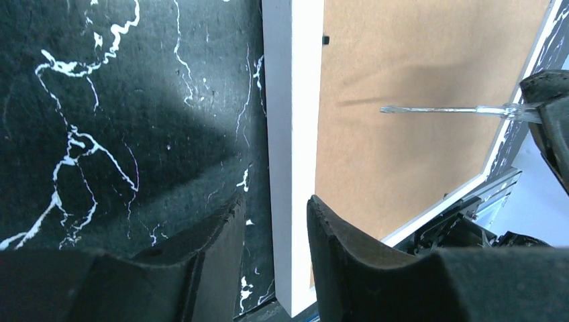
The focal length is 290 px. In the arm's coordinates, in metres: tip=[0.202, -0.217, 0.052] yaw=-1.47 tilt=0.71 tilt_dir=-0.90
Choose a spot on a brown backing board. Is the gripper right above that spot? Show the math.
Brown backing board: pixel (427, 53)
Where the gripper would land: (238, 168)
Error right in the picture ≈ 0.142 m
Error up in the picture ≈ 0.058 m
Picture right, in the arm's axes = (cos(yaw), sin(yaw)) = (cos(-1.47), sin(-1.47)) = (0.101, -0.995)
Picture up, in the arm's axes = (-sin(yaw), cos(yaw)) = (0.995, 0.101)
Move = error right · picture right + error up · picture up = 0.142 · (0.101, -0.995) + 0.058 · (0.995, 0.101) = (0.072, -0.135) m
Goal = tip + move = (0.202, -0.217) + (0.072, -0.135) = (0.274, -0.352) m
Length of the move = √(0.072² + (-0.135)²) = 0.153 m
Lined up (within 0.02 m)? 0.153 ≥ 0.02, so no
